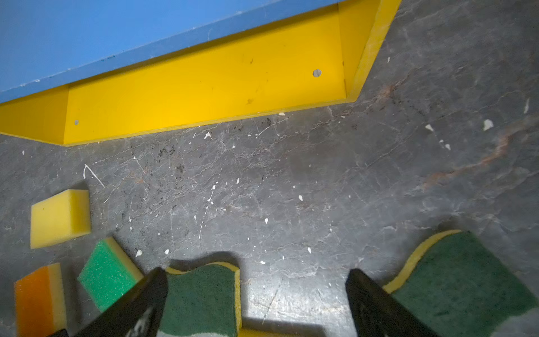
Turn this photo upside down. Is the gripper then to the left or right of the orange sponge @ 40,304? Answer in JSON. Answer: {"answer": "left"}
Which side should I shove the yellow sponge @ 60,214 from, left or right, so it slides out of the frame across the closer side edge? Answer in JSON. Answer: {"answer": "right"}
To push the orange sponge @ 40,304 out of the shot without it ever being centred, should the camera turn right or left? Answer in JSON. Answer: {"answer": "right"}
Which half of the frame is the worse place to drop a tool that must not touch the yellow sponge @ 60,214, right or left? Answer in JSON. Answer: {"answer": "left"}
